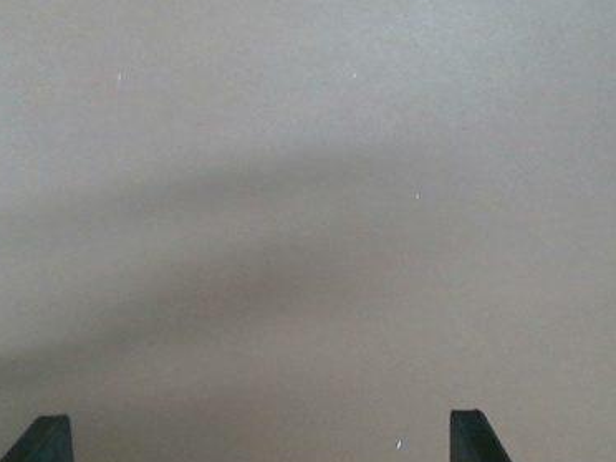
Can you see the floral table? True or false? False.
